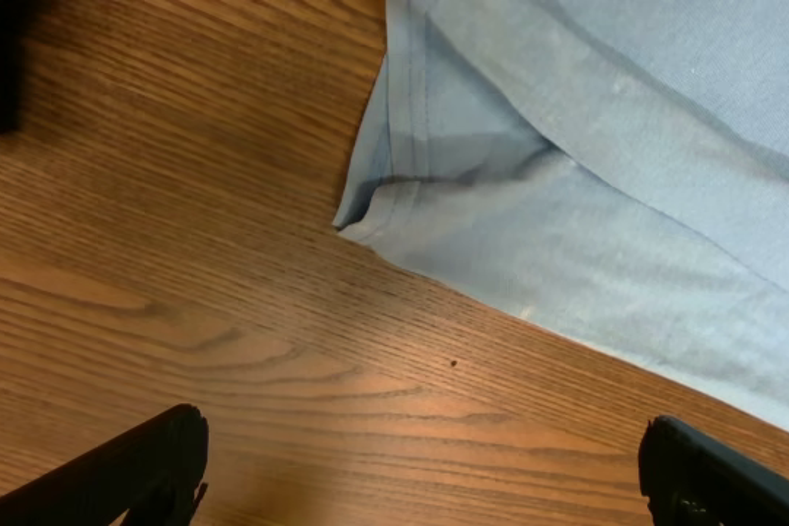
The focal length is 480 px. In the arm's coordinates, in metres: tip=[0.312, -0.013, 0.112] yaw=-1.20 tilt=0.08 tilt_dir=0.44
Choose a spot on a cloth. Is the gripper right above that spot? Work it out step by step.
Cloth: at (621, 161)
Spot straight below the gripper: (426, 242)
Error right in the image ~ 0.078 m
Error up in the image ~ 0.035 m
Image right, in the arm's axes = (cos(yaw), sin(yaw)) = (cos(-1.20), sin(-1.20)) = (0.362, -0.932)
Image up, in the arm's axes = (-sin(yaw), cos(yaw)) = (0.932, 0.362)
Move = error right * image right + error up * image up = 0.078 * (0.362, -0.932) + 0.035 * (0.932, 0.362) = (0.061, -0.060) m
Target = tip + move = (0.312, -0.013) + (0.061, -0.060) = (0.373, -0.073) m
Length of the move = sqrt(0.061**2 + (-0.060)**2) = 0.086 m
Lined up (within 0.02 m)? 0.086 >= 0.02, so no
